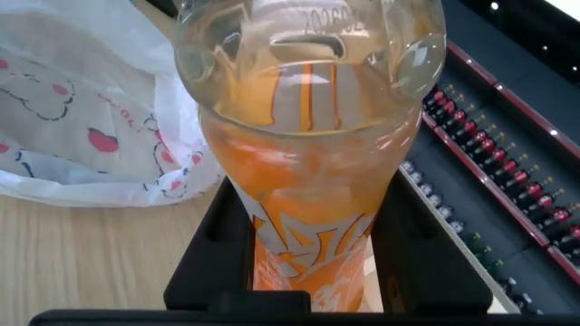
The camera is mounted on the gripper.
Input: Is pixel (85, 42) more distant from the camera than 70 centimetres? (Y/N)
Output: N
Input: distance pixel (178, 239) and pixel (536, 75)
Tell me briefly.
Output: I get 206 centimetres.
Input: What's the distance to pixel (178, 239) from the camera position? Tell me briefly.
Output: Close to 27 centimetres.
Input: Pixel (170, 212): less than 47 centimetres from camera? (Y/N)
Output: Y
